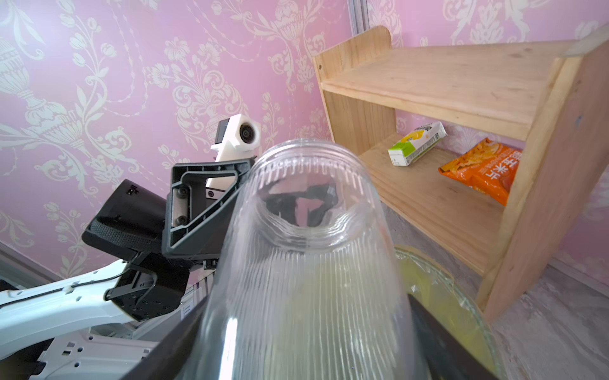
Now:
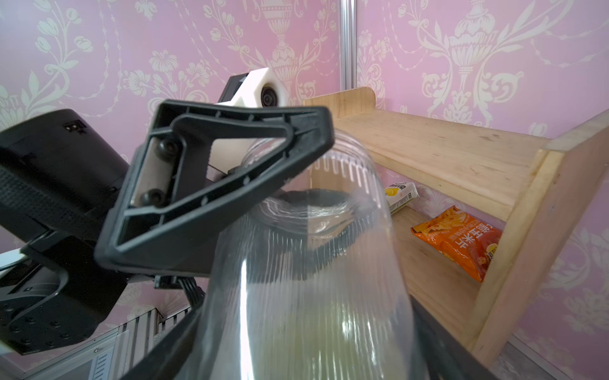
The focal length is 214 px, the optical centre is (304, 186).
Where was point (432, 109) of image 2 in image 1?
[456, 34]
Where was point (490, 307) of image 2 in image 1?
[514, 226]
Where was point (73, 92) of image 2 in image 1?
[112, 97]
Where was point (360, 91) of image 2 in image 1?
[372, 32]
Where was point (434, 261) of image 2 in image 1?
[464, 197]
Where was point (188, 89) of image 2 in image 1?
[204, 71]
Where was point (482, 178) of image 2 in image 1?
[503, 101]
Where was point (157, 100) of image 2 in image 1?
[179, 89]
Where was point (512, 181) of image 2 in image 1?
[537, 98]
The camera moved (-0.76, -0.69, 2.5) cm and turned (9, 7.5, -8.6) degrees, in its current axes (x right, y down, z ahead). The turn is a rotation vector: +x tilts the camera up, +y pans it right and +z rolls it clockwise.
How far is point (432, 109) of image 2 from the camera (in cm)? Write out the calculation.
In image 1: (456, 34)
Lens distortion: small, but non-square pixels can throw off triangulation
Depth ≈ 49.3 cm
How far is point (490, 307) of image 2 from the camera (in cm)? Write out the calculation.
In image 1: (514, 226)
Lens distortion: small, but non-square pixels can throw off triangulation
Depth ≈ 21.7 cm
